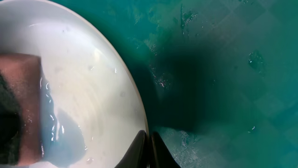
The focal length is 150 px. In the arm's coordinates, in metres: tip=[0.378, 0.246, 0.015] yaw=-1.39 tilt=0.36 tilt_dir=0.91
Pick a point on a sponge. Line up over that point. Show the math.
Sponge: pixel (18, 107)
Where the gripper would land: (153, 127)
Error right in the image ~ -0.112 m
Error up in the image ~ 0.008 m
Image right, in the arm's axes = (cos(yaw), sin(yaw)) = (cos(-1.39), sin(-1.39)) = (0.180, -0.984)
Image up, in the arm's axes = (-sin(yaw), cos(yaw)) = (0.984, 0.180)
Move = error right * image right + error up * image up = -0.112 * (0.180, -0.984) + 0.008 * (0.984, 0.180) = (-0.012, 0.112) m
Target = tip + move = (0.378, 0.246) + (-0.012, 0.112) = (0.366, 0.358) m
Distance to move = sqrt((-0.012)**2 + 0.112**2) = 0.113 m
Already lined up (within 0.02 m)? 0.113 >= 0.02, so no
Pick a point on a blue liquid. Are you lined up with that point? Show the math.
Blue liquid: pixel (61, 135)
Where the gripper would land: (153, 127)
Error right in the image ~ -0.081 m
Error up in the image ~ -0.018 m
Image right, in the arm's axes = (cos(yaw), sin(yaw)) = (cos(-1.39), sin(-1.39)) = (0.180, -0.984)
Image up, in the arm's axes = (-sin(yaw), cos(yaw)) = (0.984, 0.180)
Move = error right * image right + error up * image up = -0.081 * (0.180, -0.984) + (-0.018) * (0.984, 0.180) = (-0.032, 0.076) m
Target = tip + move = (0.378, 0.246) + (-0.032, 0.076) = (0.346, 0.322) m
Distance to move = sqrt((-0.032)**2 + 0.076**2) = 0.082 m
Lined up (within 0.02 m)? 0.082 >= 0.02, so no
